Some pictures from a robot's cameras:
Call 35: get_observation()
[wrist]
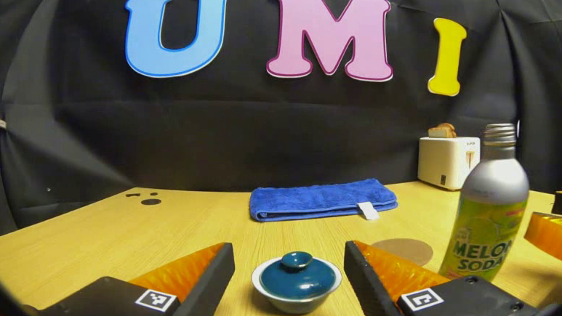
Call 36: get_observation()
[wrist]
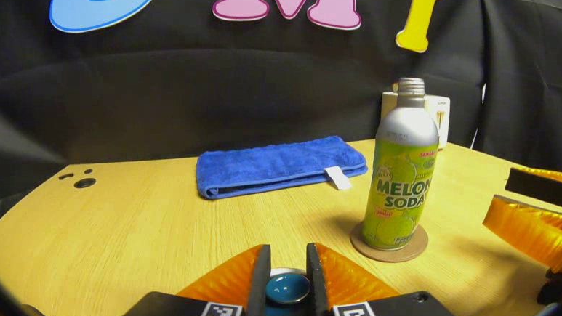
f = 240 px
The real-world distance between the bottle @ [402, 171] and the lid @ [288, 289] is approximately 15.0 centimetres.
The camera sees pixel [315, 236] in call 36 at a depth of 27.8 centimetres.
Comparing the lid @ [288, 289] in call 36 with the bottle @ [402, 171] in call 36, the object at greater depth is the bottle.
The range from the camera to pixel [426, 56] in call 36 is 58.0 centimetres.
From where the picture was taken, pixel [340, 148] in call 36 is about 55.9 centimetres away.
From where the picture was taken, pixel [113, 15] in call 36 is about 30.0 centimetres away.
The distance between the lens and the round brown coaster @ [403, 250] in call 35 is 28.2 centimetres.
